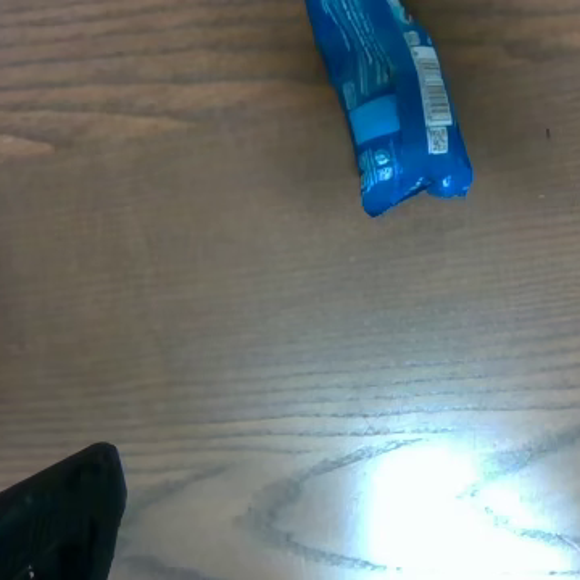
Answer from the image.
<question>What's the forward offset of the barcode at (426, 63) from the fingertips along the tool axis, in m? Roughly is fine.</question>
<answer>approx. 0.18 metres</answer>
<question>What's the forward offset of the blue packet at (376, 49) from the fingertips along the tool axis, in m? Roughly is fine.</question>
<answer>approx. 0.19 metres</answer>
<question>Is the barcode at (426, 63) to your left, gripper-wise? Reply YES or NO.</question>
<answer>NO</answer>
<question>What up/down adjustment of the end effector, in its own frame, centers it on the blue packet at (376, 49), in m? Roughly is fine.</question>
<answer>up by 0.07 metres</answer>
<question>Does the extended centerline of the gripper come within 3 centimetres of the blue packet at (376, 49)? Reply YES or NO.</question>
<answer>NO</answer>
